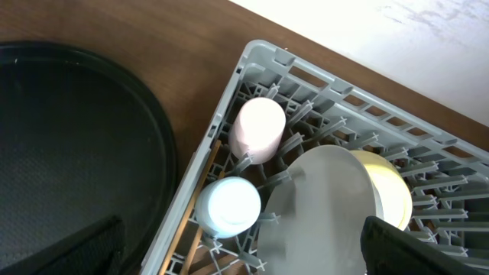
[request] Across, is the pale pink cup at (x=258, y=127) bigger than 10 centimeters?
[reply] no
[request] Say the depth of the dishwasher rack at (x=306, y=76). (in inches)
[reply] about 15.7 inches
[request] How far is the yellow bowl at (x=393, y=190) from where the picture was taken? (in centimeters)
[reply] about 27.0 centimeters
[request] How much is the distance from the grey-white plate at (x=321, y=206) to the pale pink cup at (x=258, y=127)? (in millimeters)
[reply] about 114 millimeters
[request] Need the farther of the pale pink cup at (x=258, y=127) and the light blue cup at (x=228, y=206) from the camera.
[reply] the pale pink cup
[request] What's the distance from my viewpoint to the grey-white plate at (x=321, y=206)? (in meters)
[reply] about 0.277 meters
